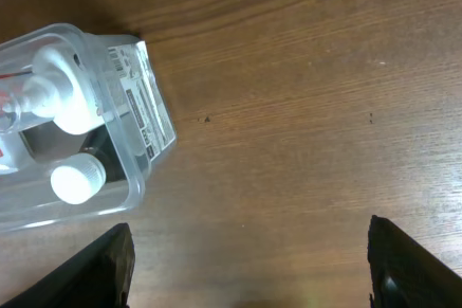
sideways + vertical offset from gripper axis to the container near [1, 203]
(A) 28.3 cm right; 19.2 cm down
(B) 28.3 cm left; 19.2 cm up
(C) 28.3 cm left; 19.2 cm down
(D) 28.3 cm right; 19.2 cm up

C

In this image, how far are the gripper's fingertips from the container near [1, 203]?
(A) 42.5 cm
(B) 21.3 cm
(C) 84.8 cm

A

